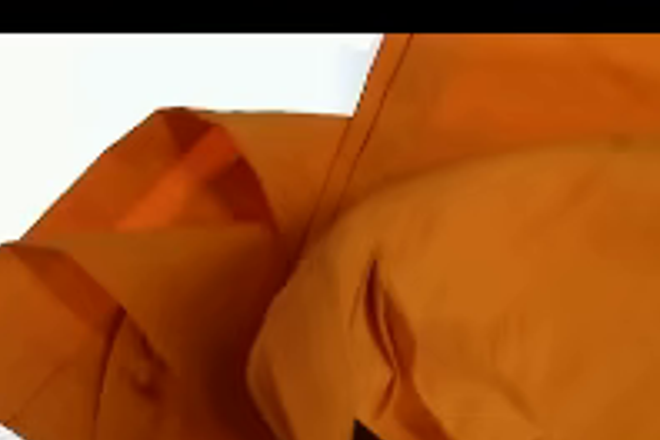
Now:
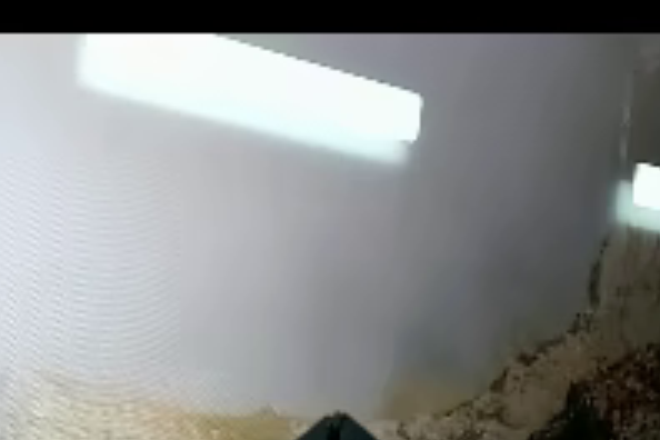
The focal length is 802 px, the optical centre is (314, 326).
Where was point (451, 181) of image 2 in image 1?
out of view
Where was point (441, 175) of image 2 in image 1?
out of view
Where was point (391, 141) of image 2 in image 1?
out of view
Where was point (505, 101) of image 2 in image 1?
out of view
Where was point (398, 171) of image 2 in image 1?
out of view
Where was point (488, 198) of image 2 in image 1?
out of view
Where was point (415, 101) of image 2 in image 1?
out of view
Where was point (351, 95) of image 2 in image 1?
out of view
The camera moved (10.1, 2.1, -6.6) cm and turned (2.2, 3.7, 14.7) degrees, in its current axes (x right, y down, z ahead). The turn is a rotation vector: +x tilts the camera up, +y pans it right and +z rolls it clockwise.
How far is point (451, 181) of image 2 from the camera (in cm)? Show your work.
Same point in image 1: out of view, so can't triangulate
Depth by eye ~ 38.3 cm
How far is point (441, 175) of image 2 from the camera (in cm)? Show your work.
Same point in image 1: out of view, so can't triangulate
Depth by eye ~ 37.9 cm
